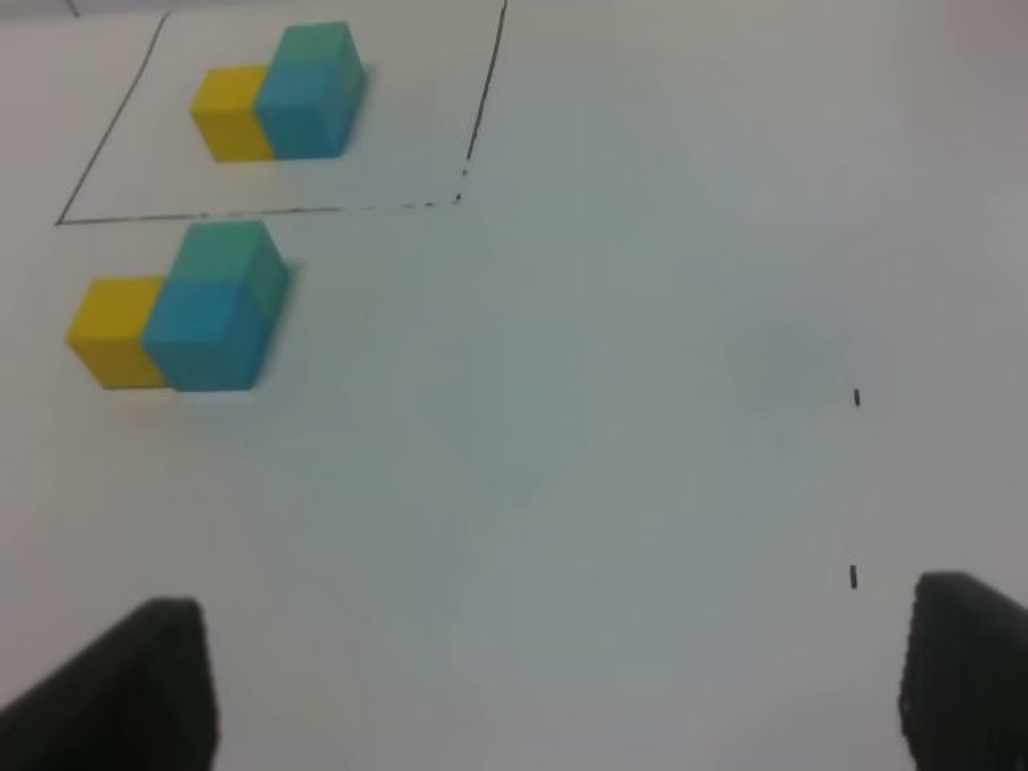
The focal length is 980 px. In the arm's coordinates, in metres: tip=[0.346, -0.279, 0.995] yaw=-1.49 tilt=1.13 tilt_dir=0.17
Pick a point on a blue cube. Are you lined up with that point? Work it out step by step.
Blue cube: at (208, 330)
Going straight down, the gripper lands: below the image
Offset right in the image ≈ -0.176 m
Offset up in the image ≈ 0.275 m
Image right, in the arm's axes = (cos(yaw), sin(yaw)) = (cos(-1.49), sin(-1.49)) = (0.081, -0.997)
Image up, in the arm's axes = (-sin(yaw), cos(yaw)) = (0.997, 0.081)
Move = offset right × image right + offset up × image up = -0.176 × (0.081, -0.997) + 0.275 × (0.997, 0.081) = (0.260, 0.198) m
Goal = tip + move = (0.346, -0.279) + (0.260, 0.198) = (0.606, -0.081) m
Distance to move = √(0.260² + 0.198²) = 0.327 m
Lined up (within 0.02 m)? 0.327 ≥ 0.02, so no
